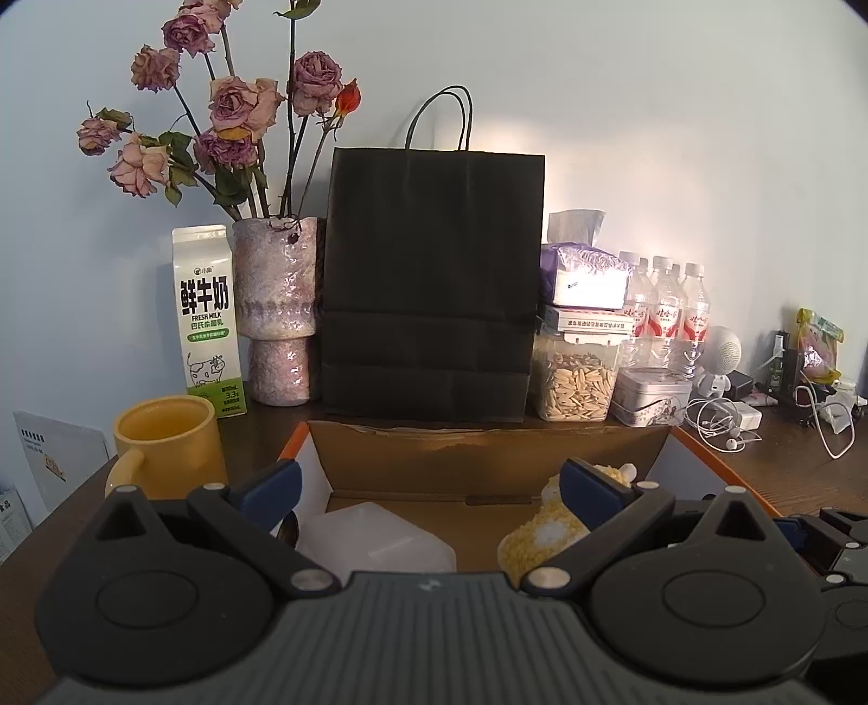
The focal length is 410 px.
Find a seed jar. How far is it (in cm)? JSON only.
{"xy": [575, 380], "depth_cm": 48.3}
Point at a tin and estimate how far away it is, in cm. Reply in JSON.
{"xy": [651, 396], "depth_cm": 47.2}
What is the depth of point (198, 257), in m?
0.394
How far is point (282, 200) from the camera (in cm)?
42.1
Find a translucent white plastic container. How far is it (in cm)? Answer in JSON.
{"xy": [375, 537], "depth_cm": 21.5}
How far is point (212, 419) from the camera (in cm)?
29.0
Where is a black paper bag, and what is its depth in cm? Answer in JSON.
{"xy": [434, 282], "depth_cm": 46.1}
